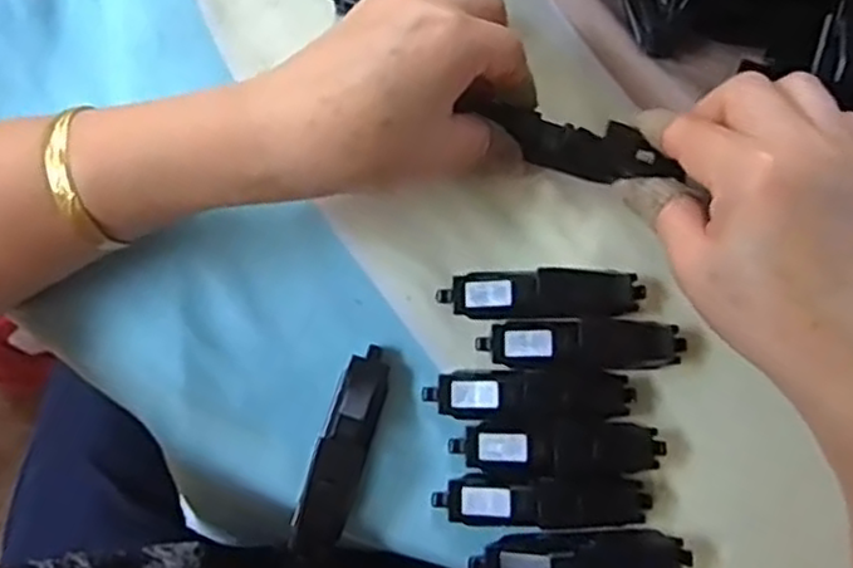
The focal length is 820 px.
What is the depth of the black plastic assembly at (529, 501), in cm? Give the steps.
Edges: (431, 500), (651, 504)
Actual size ≈ 8.3 cm
Size in the image = √((651 − 431)² + (504 − 500)²) = 220 px
Depth = focal length × actual size / size in the image = 820 × 8.3 / 220 = 30.9 cm
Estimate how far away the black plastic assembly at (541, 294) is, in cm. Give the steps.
Edges: (436, 295), (645, 291)
Actual size ≈ 8.3 cm
Size in the image = √((645 − 436)² + (295 − 291)²) = 209 px
Depth = focal length × actual size / size in the image = 820 × 8.3 / 209 = 32.6 cm
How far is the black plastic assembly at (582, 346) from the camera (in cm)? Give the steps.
Edges: (477, 343), (686, 343)
Actual size ≈ 8.3 cm
Size in the image = 686 − 477 = 209 px
Depth = focal length × actual size / size in the image = 820 × 8.3 / 209 = 32.6 cm
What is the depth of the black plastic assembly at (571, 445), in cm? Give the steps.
Edges: (449, 448), (665, 448)
Actual size ≈ 8.3 cm
Size in the image = 665 − 449 = 216 px
Depth = focal length × actual size / size in the image = 820 × 8.3 / 216 = 31.5 cm
